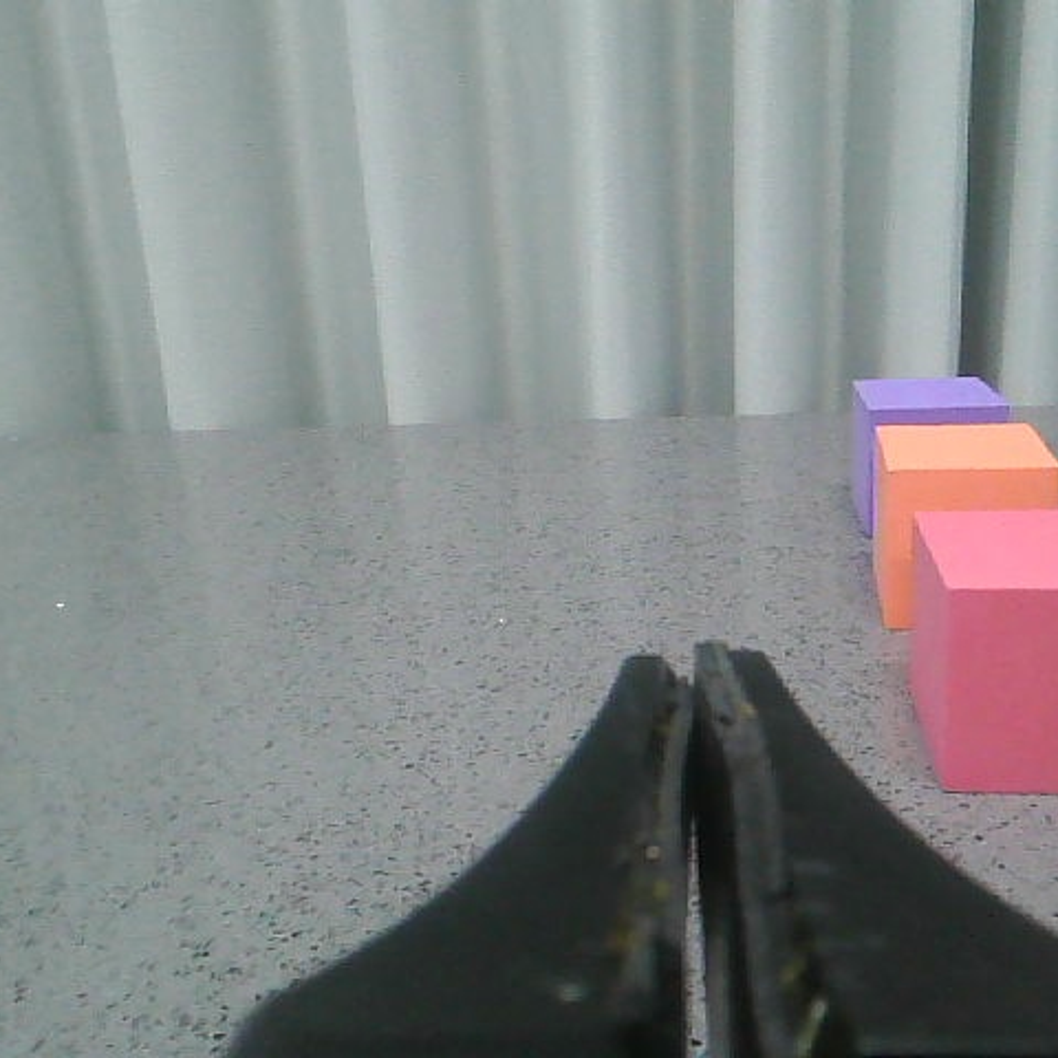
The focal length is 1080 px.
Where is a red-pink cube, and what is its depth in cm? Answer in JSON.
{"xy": [1048, 611], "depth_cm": 27.9}
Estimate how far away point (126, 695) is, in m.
0.368
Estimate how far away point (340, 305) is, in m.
0.714
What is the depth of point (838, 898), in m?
0.070
